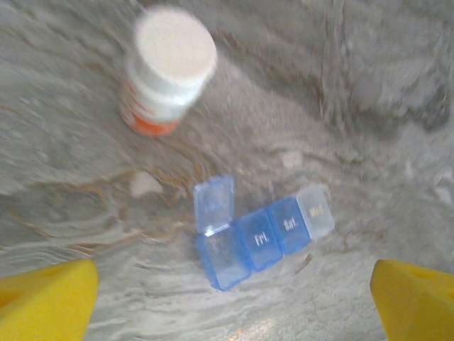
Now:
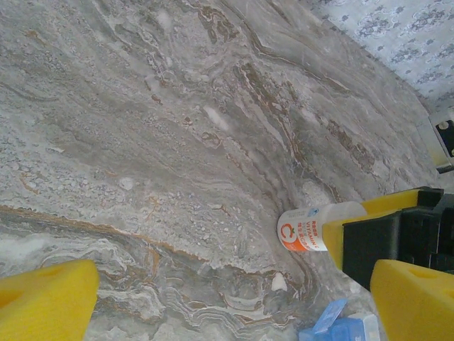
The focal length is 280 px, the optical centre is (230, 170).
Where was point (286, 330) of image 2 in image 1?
[174, 242]
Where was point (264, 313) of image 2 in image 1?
[127, 230]
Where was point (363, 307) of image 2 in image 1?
[310, 181]
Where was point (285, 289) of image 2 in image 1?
[159, 190]
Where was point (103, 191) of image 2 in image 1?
out of view
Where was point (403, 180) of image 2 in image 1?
[359, 3]
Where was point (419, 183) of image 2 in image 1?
[387, 2]
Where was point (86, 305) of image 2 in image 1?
on the gripper
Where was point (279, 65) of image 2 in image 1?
out of view
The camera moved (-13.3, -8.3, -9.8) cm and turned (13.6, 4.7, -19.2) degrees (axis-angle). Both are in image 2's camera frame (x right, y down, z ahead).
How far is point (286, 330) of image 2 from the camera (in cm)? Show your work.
Match in image 1: (174, 242)
Lens distortion: small
With the camera's turn undone = (174, 242) rotated by (-13.6, -4.7, 19.2) degrees = (109, 290)
Shift in x = 109 - 286 = -177 px
Pixels from centre = 109 - 230 = -121 px
Depth = (focal length * move right - pixels from centre * move ahead) / shift = (280 * (-13.3) - (-121) * (-9.8)) / (-177) = (-3724 - 1185.8) / (-177) = -4909.8 / (-177) = 27.7 cm
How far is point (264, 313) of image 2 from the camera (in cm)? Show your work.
Match in image 1: (127, 230)
Lens distortion: small
With the camera's turn undone = (127, 230) rotated by (-13.6, -4.7, 19.2) degrees = (65, 260)
Shift in x = 65 - 264 = -199 px
Pixels from centre = 65 - 230 = -165 px
Depth = (focal length * move right - pixels from centre * move ahead) / shift = (280 * (-13.3) - (-165) * (-9.8)) / (-199) = (-3724 - 1617) / (-199) = -5341 / (-199) = 26.8 cm
